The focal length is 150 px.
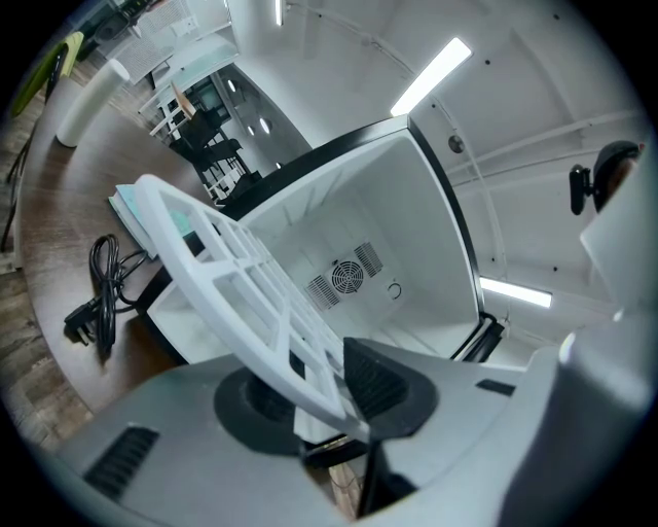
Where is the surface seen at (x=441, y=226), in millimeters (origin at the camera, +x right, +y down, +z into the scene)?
(176, -56, 206)

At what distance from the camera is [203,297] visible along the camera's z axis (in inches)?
1.78

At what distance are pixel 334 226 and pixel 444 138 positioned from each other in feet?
8.609

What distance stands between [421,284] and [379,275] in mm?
109

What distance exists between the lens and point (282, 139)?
290.6cm

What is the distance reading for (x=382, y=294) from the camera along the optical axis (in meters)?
0.404

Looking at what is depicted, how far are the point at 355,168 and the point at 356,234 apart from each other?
7.62 inches

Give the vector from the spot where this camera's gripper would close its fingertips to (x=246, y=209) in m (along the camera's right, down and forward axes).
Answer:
(-0.086, -0.104, 0.024)

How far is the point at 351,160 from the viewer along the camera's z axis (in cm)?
15.0

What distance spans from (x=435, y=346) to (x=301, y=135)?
10.592 ft

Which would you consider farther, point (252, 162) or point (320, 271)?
point (252, 162)

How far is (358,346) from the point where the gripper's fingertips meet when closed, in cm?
2.1

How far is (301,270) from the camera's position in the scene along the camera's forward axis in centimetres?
35.6

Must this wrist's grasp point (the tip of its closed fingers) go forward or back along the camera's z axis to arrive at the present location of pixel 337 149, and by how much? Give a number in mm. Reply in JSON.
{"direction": "forward", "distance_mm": 32}

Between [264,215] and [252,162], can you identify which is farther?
[252,162]

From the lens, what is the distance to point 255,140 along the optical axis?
2.939m

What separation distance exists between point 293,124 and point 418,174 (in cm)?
319.9

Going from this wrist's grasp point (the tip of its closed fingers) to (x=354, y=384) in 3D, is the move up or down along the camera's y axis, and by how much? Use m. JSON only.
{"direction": "down", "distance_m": 0.032}

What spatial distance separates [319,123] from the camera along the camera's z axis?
2.242m

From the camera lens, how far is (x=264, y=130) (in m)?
2.885

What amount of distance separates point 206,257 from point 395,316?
0.434 m

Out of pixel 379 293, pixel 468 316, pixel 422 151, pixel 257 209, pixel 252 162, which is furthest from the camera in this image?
pixel 252 162

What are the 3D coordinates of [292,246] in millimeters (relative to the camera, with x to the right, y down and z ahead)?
(-80, -37, 343)

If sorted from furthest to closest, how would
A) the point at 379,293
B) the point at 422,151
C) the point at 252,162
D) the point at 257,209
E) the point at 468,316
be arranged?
1. the point at 252,162
2. the point at 379,293
3. the point at 468,316
4. the point at 422,151
5. the point at 257,209

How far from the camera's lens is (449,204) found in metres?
0.177

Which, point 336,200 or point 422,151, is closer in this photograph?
point 422,151

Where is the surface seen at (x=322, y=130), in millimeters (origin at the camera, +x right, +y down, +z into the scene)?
(-103, -2380, 2279)
